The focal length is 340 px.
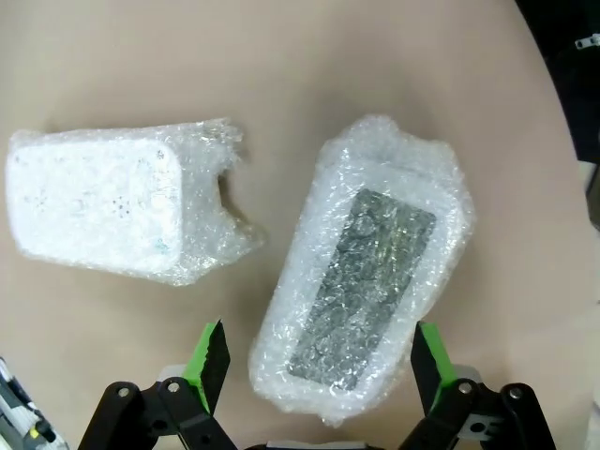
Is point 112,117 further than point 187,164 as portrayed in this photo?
Yes

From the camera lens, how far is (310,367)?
0.569ft

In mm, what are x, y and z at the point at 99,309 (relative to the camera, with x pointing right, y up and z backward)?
(-161, -63, -236)

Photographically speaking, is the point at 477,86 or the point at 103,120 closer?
the point at 477,86

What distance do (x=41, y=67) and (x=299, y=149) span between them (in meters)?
0.223

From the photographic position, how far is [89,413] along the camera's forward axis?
0.897 feet

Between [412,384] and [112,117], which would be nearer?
[112,117]

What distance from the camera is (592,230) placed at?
0.621 ft

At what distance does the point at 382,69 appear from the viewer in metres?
0.179

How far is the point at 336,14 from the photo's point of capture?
17.3cm

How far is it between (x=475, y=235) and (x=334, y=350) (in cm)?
11.6

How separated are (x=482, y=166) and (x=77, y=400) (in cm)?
41.8

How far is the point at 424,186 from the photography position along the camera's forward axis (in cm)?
14.4

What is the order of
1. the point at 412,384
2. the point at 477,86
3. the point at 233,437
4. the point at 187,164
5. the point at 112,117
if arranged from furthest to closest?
the point at 233,437
the point at 412,384
the point at 112,117
the point at 477,86
the point at 187,164

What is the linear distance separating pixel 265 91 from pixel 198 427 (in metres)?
0.174

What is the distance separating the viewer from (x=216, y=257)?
6.91 inches

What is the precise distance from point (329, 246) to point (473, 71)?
0.141 meters

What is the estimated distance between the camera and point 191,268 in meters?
0.169

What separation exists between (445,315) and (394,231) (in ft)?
0.333

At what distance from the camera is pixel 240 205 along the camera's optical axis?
20.6 centimetres

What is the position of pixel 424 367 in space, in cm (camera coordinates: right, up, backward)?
(4.6, -5.0, -11.3)

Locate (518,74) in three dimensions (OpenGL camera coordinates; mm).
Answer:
(141, 101, -170)

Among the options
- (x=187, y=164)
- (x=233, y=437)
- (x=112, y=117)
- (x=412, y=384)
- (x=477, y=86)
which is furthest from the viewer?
(x=233, y=437)
